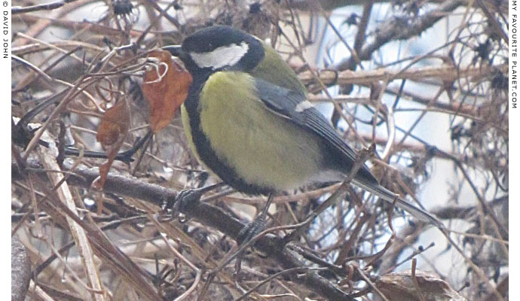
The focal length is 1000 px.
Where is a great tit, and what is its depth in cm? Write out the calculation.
Location: (261, 120)
Edge pixels: (170, 46), (435, 222)
Size in pixels = √((435 - 170)² + (222 - 46)²) = 318 px
True size ≈ 14.1 cm
Distance = focal length · true size / size in pixels = 1000 · 14.1 / 318 = 44.3 cm
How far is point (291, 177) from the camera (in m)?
0.440
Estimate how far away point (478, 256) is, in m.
0.506
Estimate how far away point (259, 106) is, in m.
0.435
